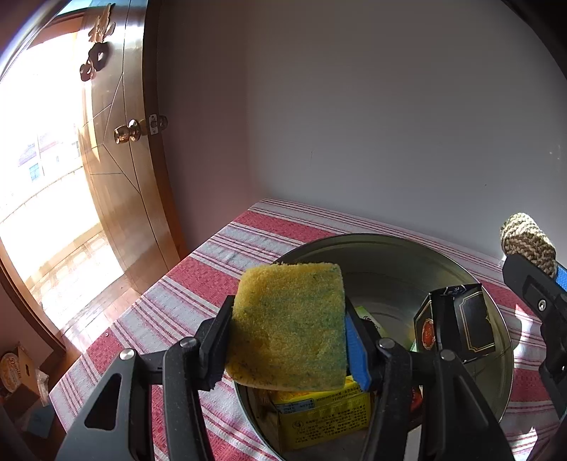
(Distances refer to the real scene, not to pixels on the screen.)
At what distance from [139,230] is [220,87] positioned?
588 millimetres

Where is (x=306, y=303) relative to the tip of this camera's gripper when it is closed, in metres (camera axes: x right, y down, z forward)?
(0.011, -0.006, -0.027)

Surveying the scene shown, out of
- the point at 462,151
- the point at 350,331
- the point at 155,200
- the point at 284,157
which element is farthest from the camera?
the point at 155,200

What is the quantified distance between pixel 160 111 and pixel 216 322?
749 millimetres

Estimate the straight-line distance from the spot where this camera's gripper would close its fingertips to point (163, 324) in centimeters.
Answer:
18.5

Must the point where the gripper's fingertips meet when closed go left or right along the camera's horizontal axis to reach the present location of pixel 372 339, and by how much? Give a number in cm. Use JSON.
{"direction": "right", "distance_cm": 3.7}

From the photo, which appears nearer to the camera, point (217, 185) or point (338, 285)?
point (338, 285)

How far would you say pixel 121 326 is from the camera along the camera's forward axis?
0.690 feet

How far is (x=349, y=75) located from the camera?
0.982ft

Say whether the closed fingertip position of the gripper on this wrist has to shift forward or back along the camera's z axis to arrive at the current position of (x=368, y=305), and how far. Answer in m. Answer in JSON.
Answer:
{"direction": "forward", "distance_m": 0.115}

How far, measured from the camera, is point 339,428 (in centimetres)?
11.6

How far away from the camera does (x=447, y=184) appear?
0.320 meters

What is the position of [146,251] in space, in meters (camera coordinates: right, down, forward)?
(-0.563, 0.029, 0.758)

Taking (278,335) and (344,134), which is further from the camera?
(344,134)

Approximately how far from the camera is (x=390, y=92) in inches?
11.18

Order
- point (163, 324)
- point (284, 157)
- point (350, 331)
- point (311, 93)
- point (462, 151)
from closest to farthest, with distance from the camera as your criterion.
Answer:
point (350, 331)
point (163, 324)
point (462, 151)
point (311, 93)
point (284, 157)

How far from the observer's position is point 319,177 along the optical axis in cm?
44.8

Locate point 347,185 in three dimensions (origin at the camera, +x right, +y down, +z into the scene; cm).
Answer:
(12.9, -12.1, 43.0)

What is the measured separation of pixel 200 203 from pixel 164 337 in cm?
54.4

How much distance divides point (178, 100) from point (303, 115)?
1.316ft

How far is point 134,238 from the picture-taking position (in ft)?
2.492

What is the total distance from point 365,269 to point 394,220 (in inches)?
8.39

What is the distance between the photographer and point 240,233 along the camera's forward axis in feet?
1.266

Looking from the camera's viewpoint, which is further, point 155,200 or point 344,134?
point 155,200

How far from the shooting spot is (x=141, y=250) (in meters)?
0.784

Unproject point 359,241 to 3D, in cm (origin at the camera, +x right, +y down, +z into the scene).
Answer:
(9.1, -0.3, 25.5)

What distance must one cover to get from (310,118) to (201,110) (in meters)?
0.312
